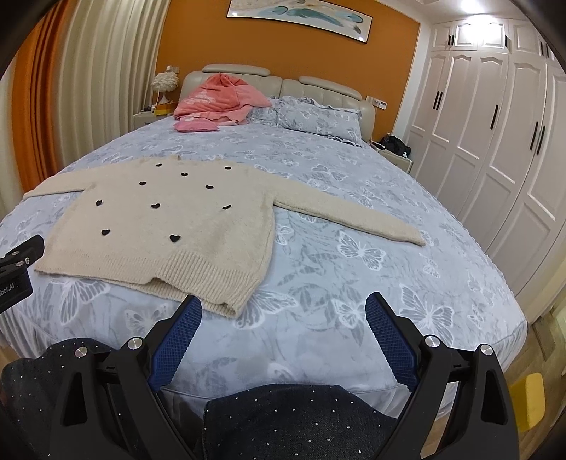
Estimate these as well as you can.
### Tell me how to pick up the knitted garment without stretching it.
Gather it gently and support its weight from below.

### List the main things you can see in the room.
There is a bed with a patterned cover, a knitted garment, pillows, a pink cloth, a lamp, curtains, wall art, a wardrobe and a yellow object on the floor.

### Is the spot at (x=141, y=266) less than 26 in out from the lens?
Yes

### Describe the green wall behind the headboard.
The wall behind the headboard is orange-brown, not green.

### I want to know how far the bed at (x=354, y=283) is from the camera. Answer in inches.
14.7 in

